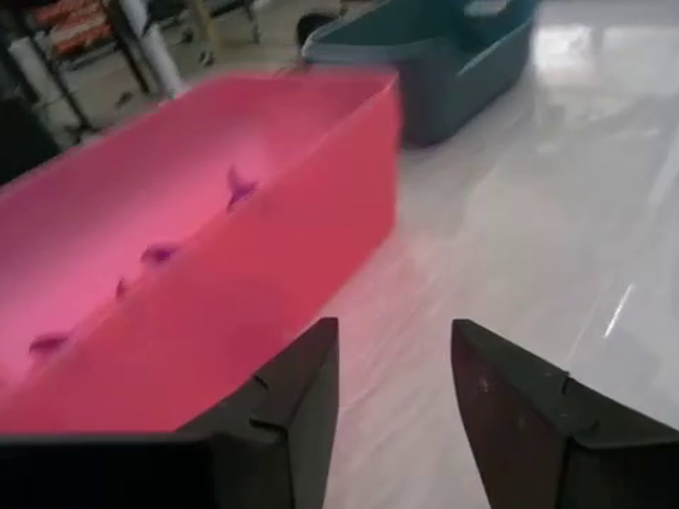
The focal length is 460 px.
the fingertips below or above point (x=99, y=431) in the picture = above
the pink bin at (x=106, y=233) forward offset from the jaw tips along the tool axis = 11.4 cm
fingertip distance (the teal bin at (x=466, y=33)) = 32.1 cm
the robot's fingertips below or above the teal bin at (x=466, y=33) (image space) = below
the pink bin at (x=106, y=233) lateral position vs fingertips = left: 13.0 cm
